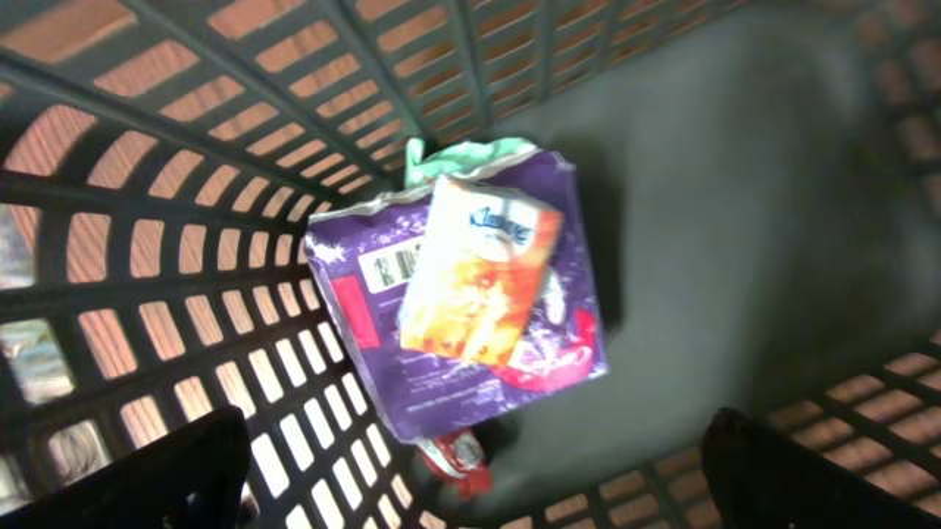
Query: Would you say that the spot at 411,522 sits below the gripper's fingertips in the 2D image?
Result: Yes.
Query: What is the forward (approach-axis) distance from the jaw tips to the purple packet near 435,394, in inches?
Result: Approximately 4.3 inches.
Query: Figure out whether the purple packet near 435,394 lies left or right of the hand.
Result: Going by the photo, left.
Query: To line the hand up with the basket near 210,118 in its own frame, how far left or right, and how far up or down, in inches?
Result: Go 3.5 inches left and 1.8 inches up.
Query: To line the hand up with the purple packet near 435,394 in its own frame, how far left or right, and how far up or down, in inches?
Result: Go 0.7 inches left and 3.4 inches down.
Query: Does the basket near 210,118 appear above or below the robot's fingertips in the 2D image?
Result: In the 2D image, the basket near 210,118 is above the robot's fingertips.
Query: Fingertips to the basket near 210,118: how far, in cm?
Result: Roughly 14.0 centimetres.
